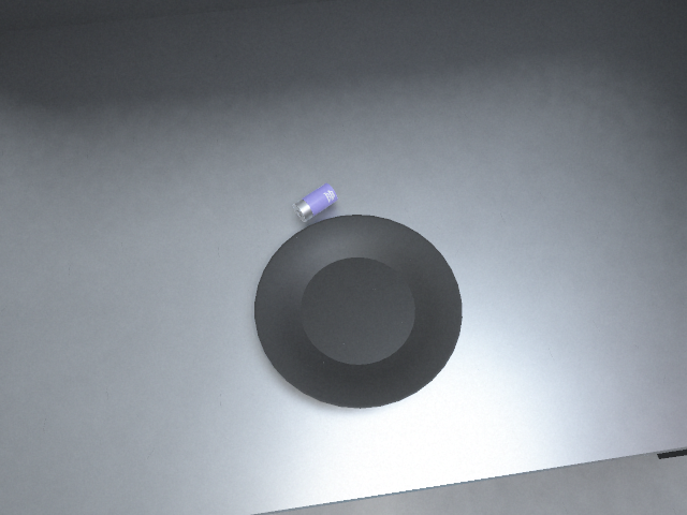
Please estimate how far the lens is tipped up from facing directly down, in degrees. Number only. 28
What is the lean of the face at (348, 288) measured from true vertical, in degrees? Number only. 90
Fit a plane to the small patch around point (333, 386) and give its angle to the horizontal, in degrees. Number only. 25
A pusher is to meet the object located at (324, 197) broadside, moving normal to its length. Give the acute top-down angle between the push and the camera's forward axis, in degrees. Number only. 39
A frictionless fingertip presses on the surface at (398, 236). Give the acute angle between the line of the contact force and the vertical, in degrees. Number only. 25
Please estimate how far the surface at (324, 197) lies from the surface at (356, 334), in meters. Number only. 0.17
